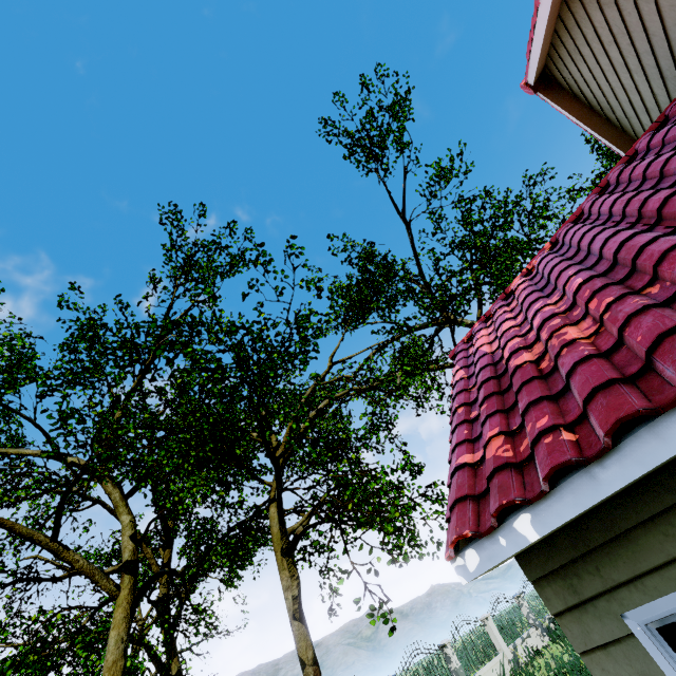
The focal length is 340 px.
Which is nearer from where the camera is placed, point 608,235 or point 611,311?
point 611,311

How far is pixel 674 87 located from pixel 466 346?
4.84 m

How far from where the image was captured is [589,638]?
2625mm

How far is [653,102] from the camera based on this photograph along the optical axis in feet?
18.2

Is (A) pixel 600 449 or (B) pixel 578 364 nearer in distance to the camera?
(A) pixel 600 449

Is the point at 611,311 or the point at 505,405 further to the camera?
the point at 505,405

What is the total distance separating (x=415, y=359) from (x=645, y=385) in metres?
17.5

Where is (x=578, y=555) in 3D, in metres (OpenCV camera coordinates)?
(1.96, 1.77, 2.75)

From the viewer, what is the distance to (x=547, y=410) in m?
3.02

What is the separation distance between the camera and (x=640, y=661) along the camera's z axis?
2.39 metres

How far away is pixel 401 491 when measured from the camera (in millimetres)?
11508

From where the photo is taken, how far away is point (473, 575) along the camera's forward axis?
115 inches

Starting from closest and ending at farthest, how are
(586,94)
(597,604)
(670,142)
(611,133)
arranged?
(597,604)
(670,142)
(586,94)
(611,133)

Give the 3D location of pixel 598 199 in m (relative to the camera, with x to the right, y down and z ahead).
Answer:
(4.01, -2.14, 5.21)

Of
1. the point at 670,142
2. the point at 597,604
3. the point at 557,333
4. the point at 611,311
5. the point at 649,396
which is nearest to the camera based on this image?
the point at 649,396

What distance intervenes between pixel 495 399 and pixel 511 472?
1247mm

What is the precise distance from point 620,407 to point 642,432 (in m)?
0.19

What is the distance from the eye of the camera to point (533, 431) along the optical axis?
2957 mm

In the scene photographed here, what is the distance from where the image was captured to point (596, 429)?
246cm

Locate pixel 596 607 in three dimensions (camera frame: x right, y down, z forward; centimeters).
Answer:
(201, 210, 263)

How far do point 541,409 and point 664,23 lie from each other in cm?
495

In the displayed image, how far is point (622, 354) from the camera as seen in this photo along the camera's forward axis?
108 inches

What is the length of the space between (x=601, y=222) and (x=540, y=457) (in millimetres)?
3807
